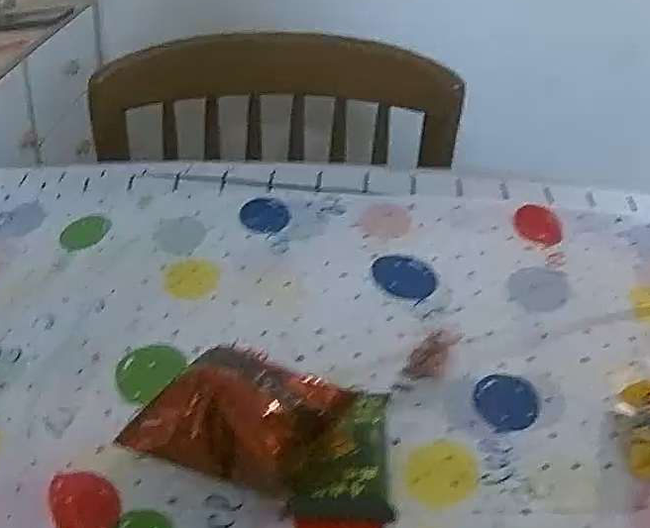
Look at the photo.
Prompt: quick q: the spot at pixel (530, 406) farther from cam than the spot at pixel (544, 45)?
Response: No

Prompt: Does the spot at pixel (289, 275) sit beyond the 23 cm mark from the camera?
Response: Yes

Prompt: What's the camera depth reading for the spot at pixel (379, 282)? Use centimetres. Leave out the unit.
Response: 48.1

